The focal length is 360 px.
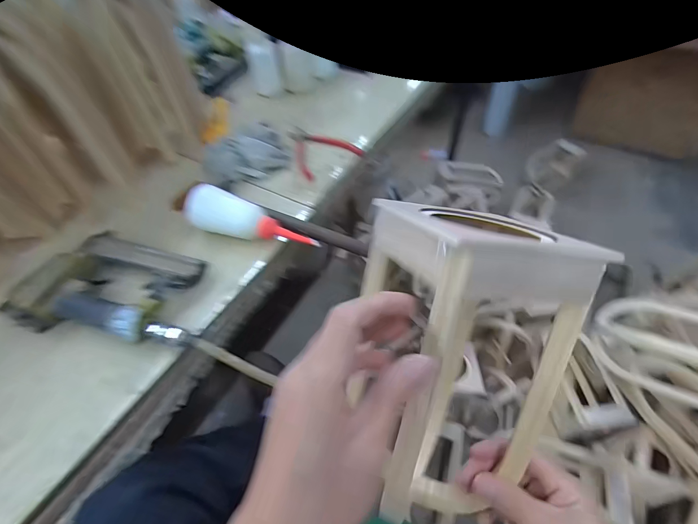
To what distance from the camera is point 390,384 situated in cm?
18.4

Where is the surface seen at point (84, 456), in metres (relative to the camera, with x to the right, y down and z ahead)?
(-0.267, 0.197, 0.363)

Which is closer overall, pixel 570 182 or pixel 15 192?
pixel 15 192

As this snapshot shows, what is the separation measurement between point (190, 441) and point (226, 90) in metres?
0.70

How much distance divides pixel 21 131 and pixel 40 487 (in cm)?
40.7

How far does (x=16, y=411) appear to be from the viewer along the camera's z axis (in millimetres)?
397

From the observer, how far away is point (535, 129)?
2109mm

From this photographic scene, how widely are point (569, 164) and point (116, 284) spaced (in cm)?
180.5

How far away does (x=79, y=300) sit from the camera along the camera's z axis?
0.41 meters

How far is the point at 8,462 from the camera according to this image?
0.36m

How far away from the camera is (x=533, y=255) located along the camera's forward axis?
0.674 feet

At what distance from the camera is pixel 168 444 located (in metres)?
0.45

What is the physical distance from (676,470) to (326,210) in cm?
90.0

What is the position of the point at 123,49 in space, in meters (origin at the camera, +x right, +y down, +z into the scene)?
(-0.305, -0.287, 0.487)

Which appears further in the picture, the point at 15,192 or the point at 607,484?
the point at 607,484

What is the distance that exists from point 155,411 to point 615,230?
6.247ft

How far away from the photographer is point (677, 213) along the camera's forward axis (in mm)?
1510

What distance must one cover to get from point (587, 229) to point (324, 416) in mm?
1904

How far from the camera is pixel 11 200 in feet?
1.56

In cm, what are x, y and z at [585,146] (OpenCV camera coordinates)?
(104.6, -51.1, 159.1)

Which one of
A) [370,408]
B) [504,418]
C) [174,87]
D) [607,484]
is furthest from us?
[504,418]

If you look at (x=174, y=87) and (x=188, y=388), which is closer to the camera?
(x=188, y=388)

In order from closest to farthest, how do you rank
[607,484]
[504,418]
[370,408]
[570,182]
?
[370,408] → [607,484] → [504,418] → [570,182]
